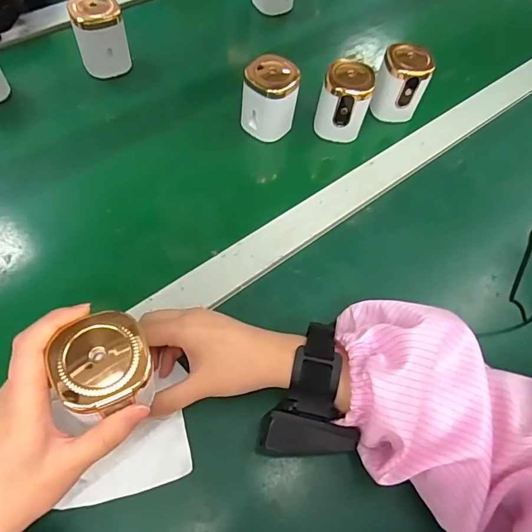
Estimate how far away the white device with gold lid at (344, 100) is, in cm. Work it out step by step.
Opposite edges: (356, 60), (333, 142)
True size ≈ 9.7 cm
Size in the image = √((356 - 333)² + (142 - 60)²) = 85 px
Focal length ≈ 430 px
Depth = focal length × true size / size in the image = 430 × 9.7 / 85 = 49.1 cm
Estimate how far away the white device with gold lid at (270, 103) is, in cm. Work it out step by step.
Opposite edges: (274, 54), (266, 142)
True size ≈ 10.0 cm
Size in the image = √((274 - 266)² + (142 - 54)²) = 88 px
Depth = focal length × true size / size in the image = 430 × 10.0 / 88 = 48.9 cm
